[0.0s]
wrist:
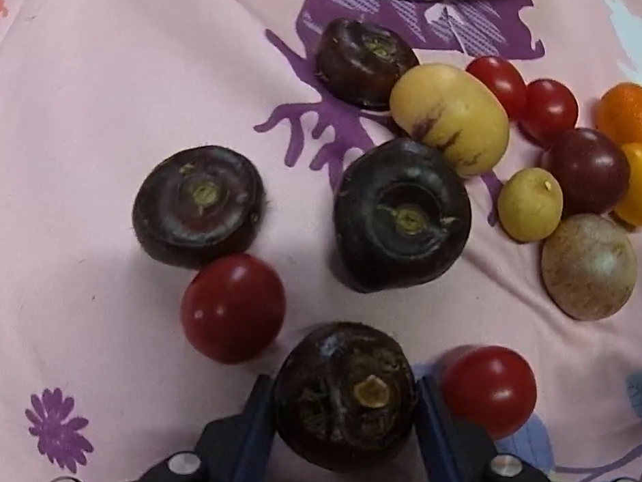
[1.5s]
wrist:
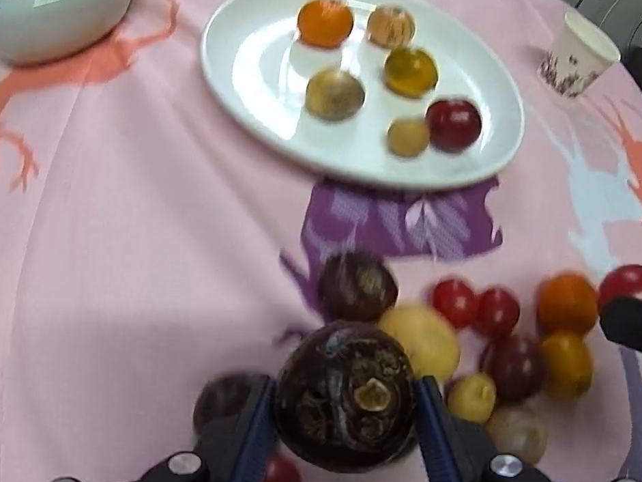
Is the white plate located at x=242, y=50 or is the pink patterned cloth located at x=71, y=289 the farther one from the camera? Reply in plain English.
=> The white plate lies farther out.
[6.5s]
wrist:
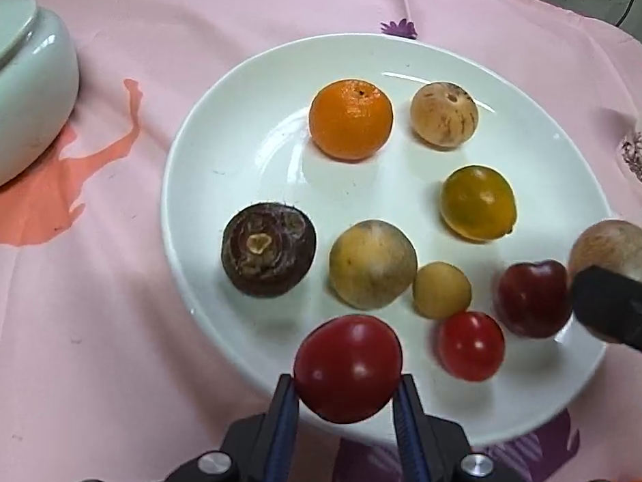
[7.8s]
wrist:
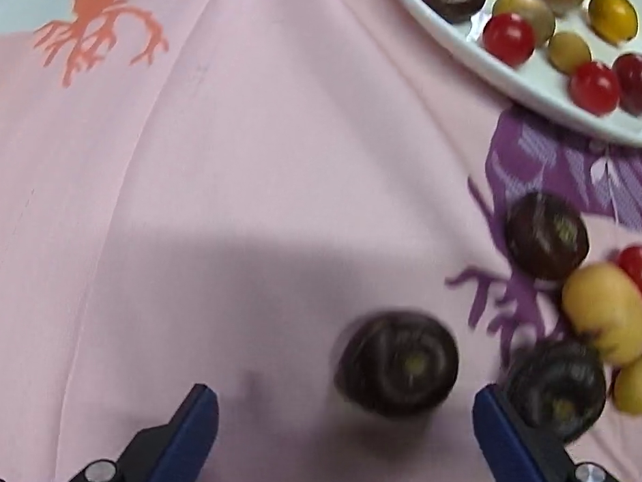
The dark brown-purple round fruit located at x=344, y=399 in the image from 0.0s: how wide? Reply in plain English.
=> My estimate is 0.039 meters.
